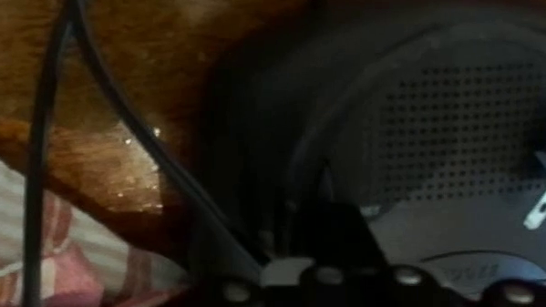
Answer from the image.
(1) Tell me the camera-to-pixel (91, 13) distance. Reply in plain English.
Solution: From the viewpoint of this photo, pixel (91, 13) is 18.4 cm away.
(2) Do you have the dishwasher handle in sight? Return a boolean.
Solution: False
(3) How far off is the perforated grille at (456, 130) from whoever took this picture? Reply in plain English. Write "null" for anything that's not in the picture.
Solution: The depth of the perforated grille at (456, 130) is 17.5 cm.
